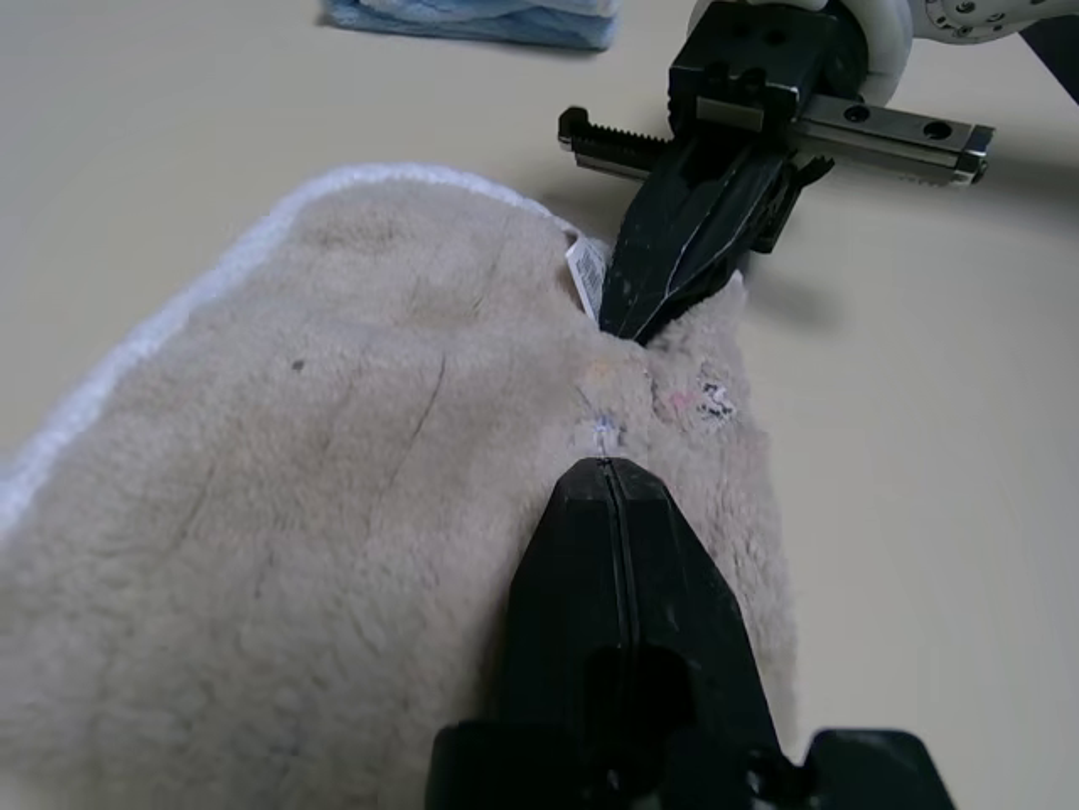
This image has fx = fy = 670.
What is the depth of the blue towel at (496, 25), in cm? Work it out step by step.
Real size: about 15.5 cm
Edge pixels: (336, 25), (614, 25)
Size in the image = 614 - 336 = 278 px
Distance from the camera = focal length * real size / size in the image = 670 * 15.5 / 278 = 37.4 cm
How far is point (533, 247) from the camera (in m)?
0.234
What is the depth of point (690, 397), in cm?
20.1
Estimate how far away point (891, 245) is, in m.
0.251
